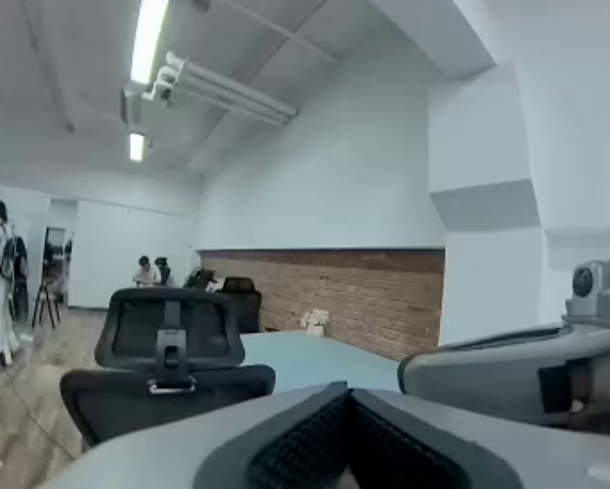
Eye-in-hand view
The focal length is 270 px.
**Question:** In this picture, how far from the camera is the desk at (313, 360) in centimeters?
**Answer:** 143.0 centimeters.

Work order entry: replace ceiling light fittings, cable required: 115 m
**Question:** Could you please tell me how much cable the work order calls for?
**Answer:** The work order calls for 115 m of cable.

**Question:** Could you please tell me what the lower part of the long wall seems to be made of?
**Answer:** It looks like brick.

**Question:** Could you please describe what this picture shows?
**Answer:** It shows a room with white walls, a strip of brownish brickwork, black mesh-backed chairs, pale tabletops, ceiling lights and someone seated in the background, with dark gripper fingers at the bottom edge.

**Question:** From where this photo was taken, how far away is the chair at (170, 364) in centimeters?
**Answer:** 54.7 centimeters.

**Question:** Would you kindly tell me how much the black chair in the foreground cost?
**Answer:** The photo can't tell us that.

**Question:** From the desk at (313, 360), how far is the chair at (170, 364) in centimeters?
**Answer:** 102.3 centimeters.

